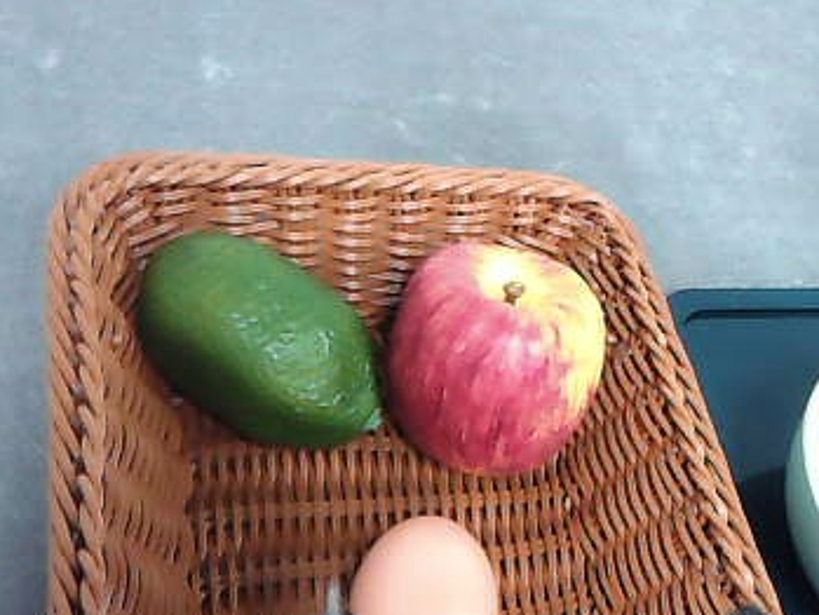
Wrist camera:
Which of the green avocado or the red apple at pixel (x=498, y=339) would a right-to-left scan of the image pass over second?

The green avocado.

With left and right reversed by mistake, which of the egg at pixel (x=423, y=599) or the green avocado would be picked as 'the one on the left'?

The egg.

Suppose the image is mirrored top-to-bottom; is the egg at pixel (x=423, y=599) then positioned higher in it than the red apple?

Yes.

